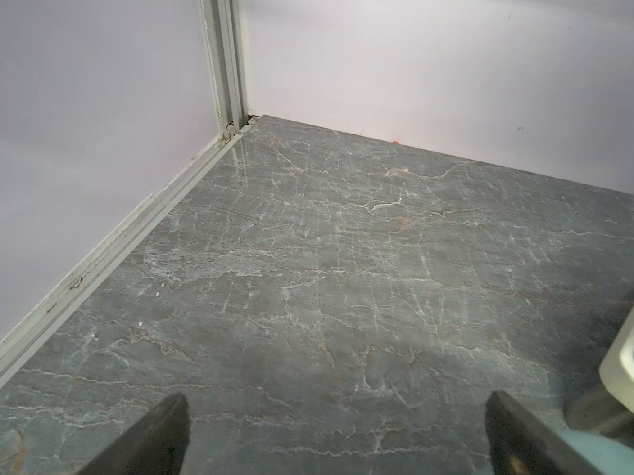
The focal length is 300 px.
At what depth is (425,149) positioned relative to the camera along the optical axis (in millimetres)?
425

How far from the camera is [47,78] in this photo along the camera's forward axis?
23.6 centimetres

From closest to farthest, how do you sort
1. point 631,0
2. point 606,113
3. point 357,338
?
1. point 357,338
2. point 631,0
3. point 606,113

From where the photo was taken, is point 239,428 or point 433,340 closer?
point 239,428

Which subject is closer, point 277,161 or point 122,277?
point 122,277

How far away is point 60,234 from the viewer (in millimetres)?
267

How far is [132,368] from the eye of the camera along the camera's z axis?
19.4 centimetres

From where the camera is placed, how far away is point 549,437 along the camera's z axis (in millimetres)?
69

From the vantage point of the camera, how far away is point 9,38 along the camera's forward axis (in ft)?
0.69

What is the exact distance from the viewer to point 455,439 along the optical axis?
174mm

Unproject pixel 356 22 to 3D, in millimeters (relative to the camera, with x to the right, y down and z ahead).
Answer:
(48, -243, 364)

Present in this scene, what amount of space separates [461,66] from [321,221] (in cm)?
25.6

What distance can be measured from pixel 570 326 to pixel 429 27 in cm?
32.5

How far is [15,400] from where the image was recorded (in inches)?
7.05

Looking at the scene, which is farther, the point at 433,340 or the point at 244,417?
the point at 433,340

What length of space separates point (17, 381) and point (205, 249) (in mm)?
132

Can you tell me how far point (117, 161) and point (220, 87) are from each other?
181 millimetres

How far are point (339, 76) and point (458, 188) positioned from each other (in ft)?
0.68

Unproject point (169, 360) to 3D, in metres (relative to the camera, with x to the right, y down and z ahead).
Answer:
(-0.094, 0.074, 0.198)

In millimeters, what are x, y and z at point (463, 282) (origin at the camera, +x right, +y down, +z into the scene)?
(126, 36, 254)

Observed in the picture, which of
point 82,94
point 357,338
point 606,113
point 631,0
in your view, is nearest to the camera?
point 357,338

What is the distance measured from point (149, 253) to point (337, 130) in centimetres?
29.8

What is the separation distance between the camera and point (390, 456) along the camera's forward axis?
0.17 m
